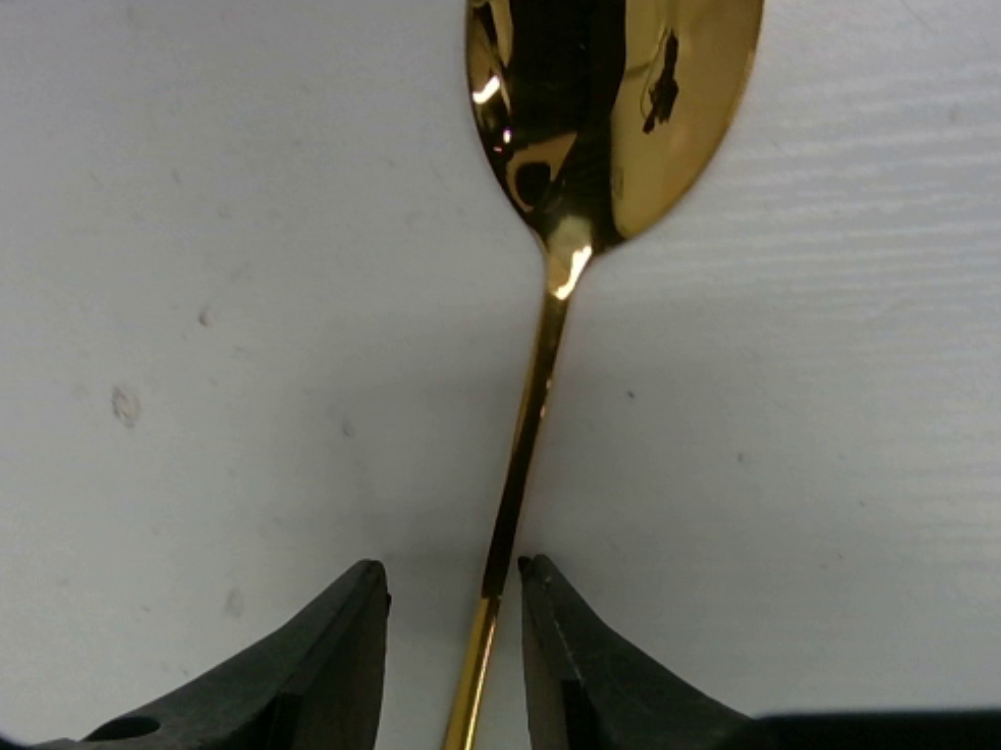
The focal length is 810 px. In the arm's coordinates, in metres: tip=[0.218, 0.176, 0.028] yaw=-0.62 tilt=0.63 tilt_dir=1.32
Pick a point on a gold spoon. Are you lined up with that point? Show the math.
Gold spoon: at (606, 82)
Where the gripper would land if it went straight down: (462, 564)
Gap right in the picture ~ 0.026 m
Gap up in the picture ~ 0.082 m
Picture right, in the arm's axes = (cos(yaw), sin(yaw)) = (cos(-0.62), sin(-0.62)) = (0.814, -0.581)
Picture up, in the arm's axes = (-sin(yaw), cos(yaw)) = (0.581, 0.814)
Move = gap right * picture right + gap up * picture up = 0.026 * (0.814, -0.581) + 0.082 * (0.581, 0.814) = (0.069, 0.052) m
New position = tip + move = (0.218, 0.176) + (0.069, 0.052) = (0.287, 0.228) m
Length of the move = sqrt(0.069**2 + 0.052**2) = 0.086 m
Lined up (within 0.02 m)? 0.086 >= 0.02, so no
